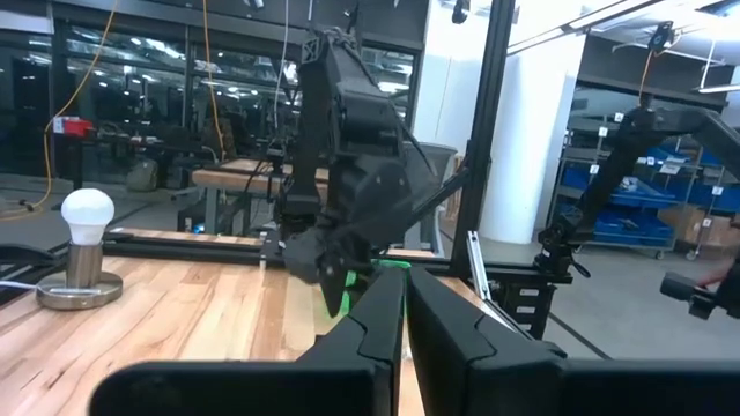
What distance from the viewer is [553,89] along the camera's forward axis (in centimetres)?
360.4

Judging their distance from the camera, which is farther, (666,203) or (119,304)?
(666,203)

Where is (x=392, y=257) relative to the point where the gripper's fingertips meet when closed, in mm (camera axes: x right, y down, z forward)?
(35, 85, 748)

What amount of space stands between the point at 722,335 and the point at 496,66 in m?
2.985

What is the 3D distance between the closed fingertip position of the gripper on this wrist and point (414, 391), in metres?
0.354

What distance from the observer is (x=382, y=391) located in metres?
0.038

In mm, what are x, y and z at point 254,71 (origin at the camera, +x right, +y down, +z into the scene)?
(-1110, -1324, 3513)

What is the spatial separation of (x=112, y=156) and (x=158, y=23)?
51.12 inches

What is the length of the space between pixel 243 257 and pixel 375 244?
456 mm

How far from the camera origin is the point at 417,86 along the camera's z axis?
3.770 m

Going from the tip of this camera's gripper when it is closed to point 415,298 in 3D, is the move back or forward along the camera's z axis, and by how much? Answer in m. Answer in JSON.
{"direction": "back", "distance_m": 0.020}

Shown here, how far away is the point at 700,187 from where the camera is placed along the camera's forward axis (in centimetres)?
391.3

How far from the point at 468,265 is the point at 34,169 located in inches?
172.06

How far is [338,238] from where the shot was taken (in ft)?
1.259

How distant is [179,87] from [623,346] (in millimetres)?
4066

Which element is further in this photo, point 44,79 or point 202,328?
point 44,79

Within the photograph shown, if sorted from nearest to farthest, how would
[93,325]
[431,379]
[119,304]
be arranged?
[431,379]
[93,325]
[119,304]

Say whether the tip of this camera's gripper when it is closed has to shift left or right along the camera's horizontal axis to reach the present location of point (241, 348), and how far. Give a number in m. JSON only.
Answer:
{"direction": "left", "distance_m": 0.172}

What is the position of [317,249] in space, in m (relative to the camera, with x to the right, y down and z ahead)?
(-0.059, 0.040, 0.403)

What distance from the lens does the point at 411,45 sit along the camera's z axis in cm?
373.5

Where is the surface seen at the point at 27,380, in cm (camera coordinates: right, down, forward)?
(-33.6, 16.5, 36.1)

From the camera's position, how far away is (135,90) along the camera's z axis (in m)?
3.477

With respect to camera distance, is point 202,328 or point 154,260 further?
point 154,260

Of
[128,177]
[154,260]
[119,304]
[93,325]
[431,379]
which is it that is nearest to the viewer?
[431,379]

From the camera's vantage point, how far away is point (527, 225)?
376.6cm

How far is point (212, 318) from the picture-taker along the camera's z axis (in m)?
0.520

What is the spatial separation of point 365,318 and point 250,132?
3658 mm
